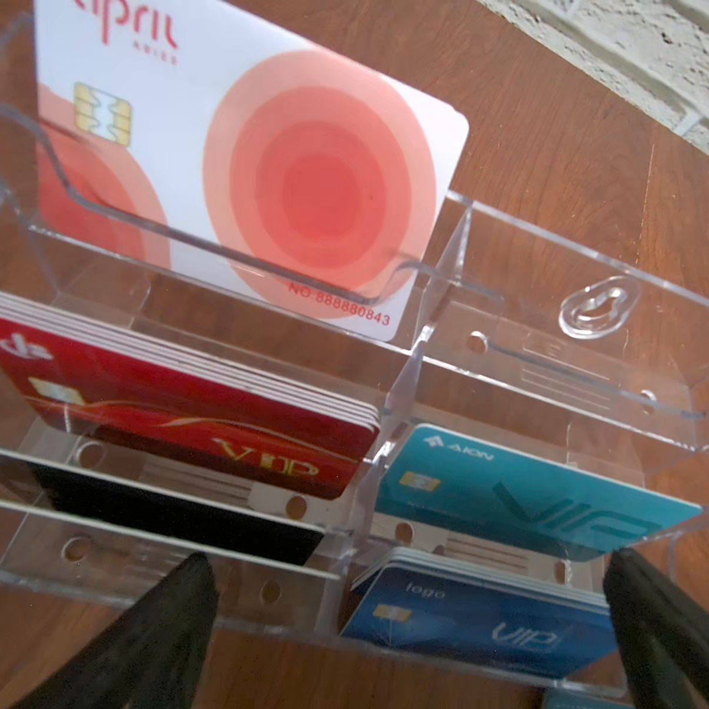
Which side of the blue card located at (478, 621) do I nudge, right or left, so it ends up farther from the middle of the image?
(A) left (B) right
-> (A) left
If a marble started at the blue card located at (478, 621) and rolled straight toward the right edge of the photo, would it cross the photo's centre line?
(A) yes (B) no
-> (B) no
